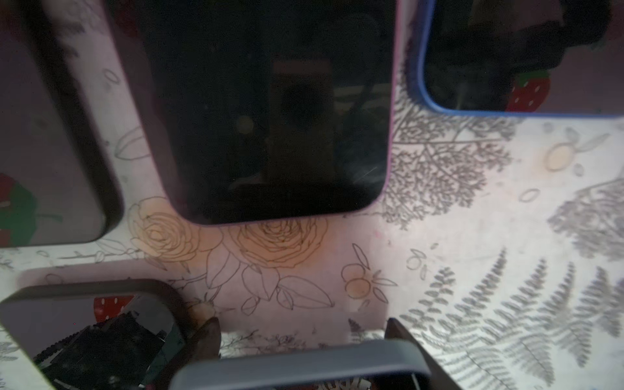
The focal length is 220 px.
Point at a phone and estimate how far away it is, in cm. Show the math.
Pixel: (261, 83)
Edges: (139, 112), (390, 112)
Apparent span = 390 − 139 = 251 px
True span ≈ 6.9 cm
Depth = focal length × true span / apparent span = 220 × 6.9 / 251 = 6.0 cm
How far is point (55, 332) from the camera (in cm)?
9.7
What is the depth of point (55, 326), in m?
0.095
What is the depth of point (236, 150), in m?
0.064
